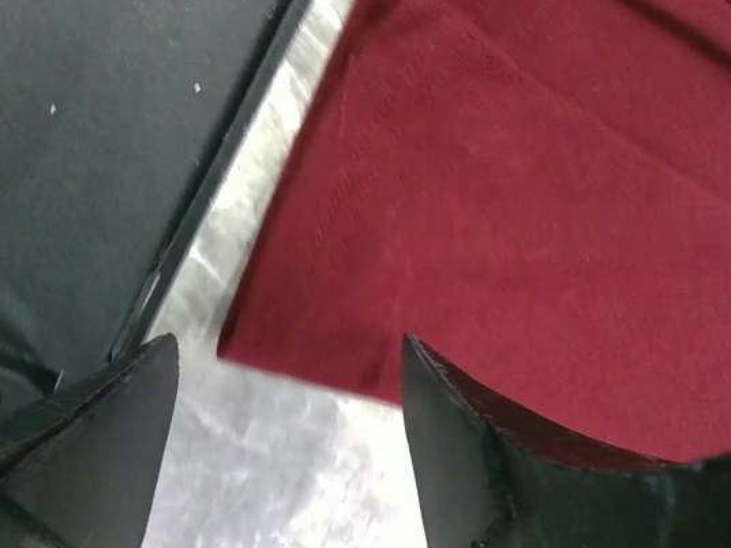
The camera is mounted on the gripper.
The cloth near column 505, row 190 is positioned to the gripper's right.
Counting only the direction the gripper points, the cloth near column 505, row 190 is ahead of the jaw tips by 4.0 cm.
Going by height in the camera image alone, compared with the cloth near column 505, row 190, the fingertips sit lower.
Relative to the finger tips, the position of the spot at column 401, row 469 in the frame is lower.
